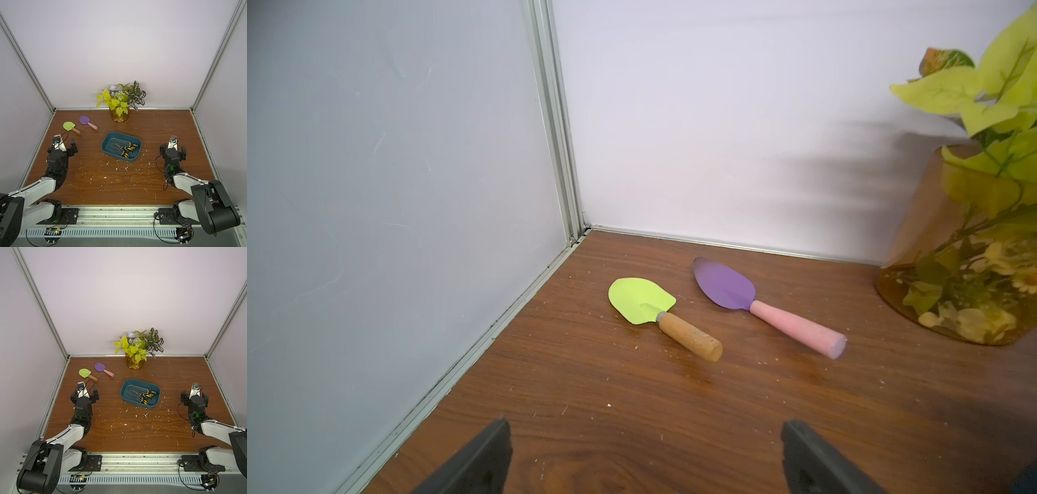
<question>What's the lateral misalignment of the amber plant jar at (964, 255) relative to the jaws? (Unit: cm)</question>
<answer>34.1cm right</answer>
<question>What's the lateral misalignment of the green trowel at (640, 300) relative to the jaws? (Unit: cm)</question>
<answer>0.4cm left</answer>
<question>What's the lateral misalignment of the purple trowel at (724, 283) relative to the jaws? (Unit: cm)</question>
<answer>11.8cm right</answer>
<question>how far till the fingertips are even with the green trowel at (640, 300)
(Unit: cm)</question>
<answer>25.4cm</answer>
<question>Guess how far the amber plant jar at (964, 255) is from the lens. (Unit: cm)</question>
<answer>29.3cm</answer>
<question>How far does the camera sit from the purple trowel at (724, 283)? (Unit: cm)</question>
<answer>39.6cm</answer>
